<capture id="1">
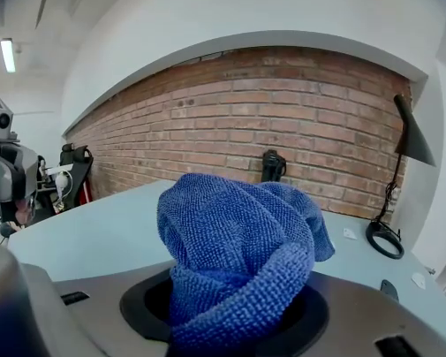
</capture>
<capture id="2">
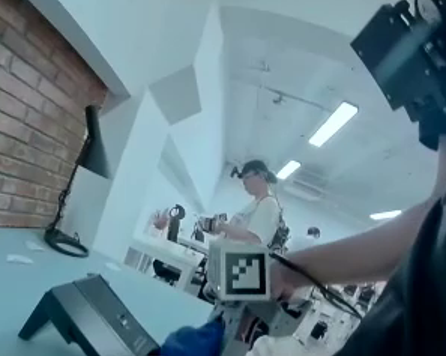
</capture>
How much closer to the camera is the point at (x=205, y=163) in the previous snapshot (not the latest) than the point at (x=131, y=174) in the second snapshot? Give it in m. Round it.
0.34 m
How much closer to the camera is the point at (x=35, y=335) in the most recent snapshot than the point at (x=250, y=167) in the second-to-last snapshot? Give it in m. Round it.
0.41 m
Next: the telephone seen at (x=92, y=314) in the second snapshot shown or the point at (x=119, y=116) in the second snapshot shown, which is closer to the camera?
the telephone seen at (x=92, y=314) in the second snapshot shown
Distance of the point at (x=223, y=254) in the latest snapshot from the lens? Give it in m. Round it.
0.27 m
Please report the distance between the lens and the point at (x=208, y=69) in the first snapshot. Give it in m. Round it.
0.58 m
